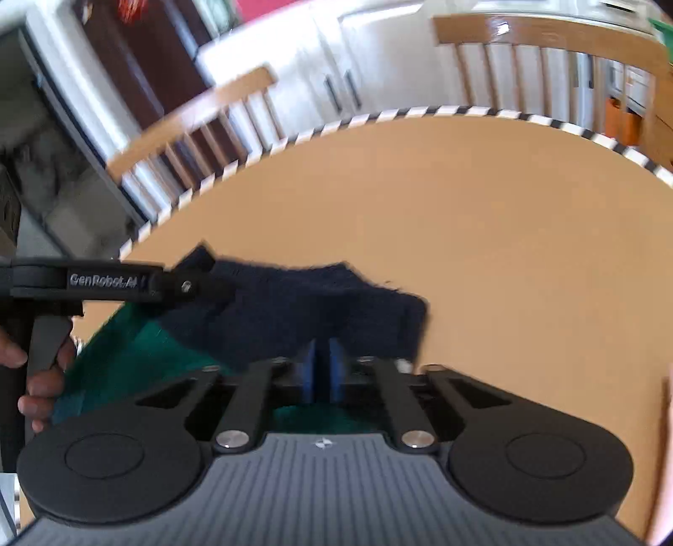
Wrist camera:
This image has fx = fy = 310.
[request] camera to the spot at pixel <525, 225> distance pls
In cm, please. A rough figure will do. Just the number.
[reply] 21
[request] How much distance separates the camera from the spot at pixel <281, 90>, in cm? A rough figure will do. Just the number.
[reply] 94
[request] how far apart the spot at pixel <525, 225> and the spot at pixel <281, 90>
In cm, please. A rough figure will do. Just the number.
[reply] 99
